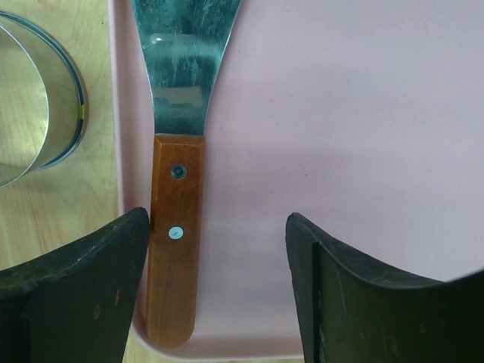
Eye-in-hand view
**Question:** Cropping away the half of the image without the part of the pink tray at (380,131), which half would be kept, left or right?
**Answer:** right

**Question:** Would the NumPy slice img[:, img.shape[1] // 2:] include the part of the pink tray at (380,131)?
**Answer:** yes

